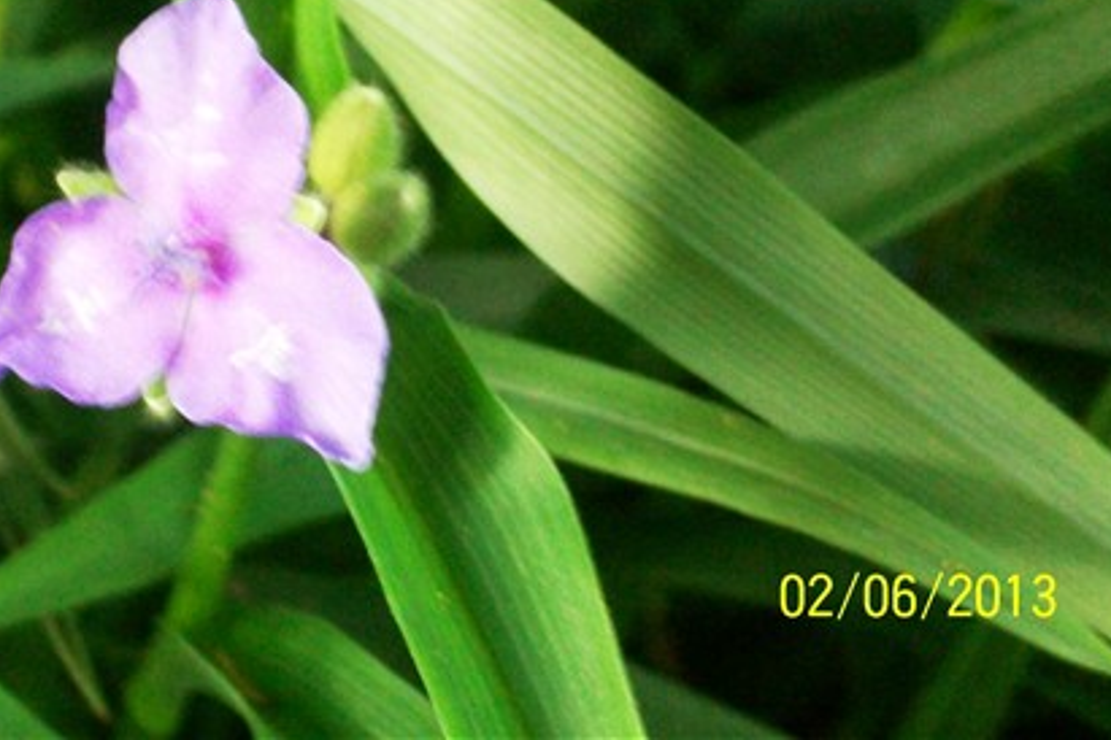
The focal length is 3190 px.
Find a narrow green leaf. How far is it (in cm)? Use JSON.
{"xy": [723, 255], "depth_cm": 28.6}
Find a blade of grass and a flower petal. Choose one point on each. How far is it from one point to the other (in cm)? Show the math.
Blade of grass: pixel (742, 473), depth ≈ 28.8 cm
Flower petal: pixel (287, 347), depth ≈ 23.6 cm
Offset across the image ≈ 4.4 cm
Depth offset = 28.8 - 23.6 = 5.2 cm
Distance = √(offset across the image² + depth offset²) = √(4.4² + 5.2²) = 6.8 cm
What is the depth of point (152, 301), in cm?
24.3
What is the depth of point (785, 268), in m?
0.286
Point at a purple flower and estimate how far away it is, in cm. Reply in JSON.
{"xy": [195, 255], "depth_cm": 24.4}
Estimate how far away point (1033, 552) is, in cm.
28.5
